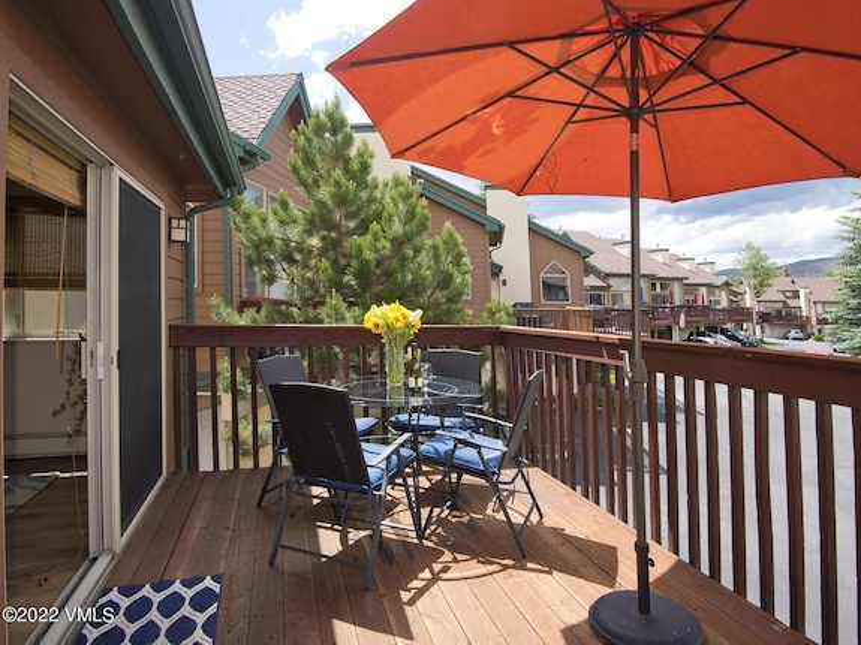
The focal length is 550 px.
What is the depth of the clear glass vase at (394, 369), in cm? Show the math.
Opposite edges: (396, 345), (396, 392)
Actual size ≈ 29.9 cm
Size in pixels = 392 - 345 = 47 px
Depth = focal length · actual size / size in pixels = 550 · 29.9 / 47 = 349.9 cm
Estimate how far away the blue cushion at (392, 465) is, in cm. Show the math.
Opposite edges: (364, 460), (415, 460)
Actual size ≈ 26.9 cm
Size in pixels = 415 - 364 = 51 px
Depth = focal length · actual size / size in pixels = 550 · 26.9 / 51 = 290.1 cm
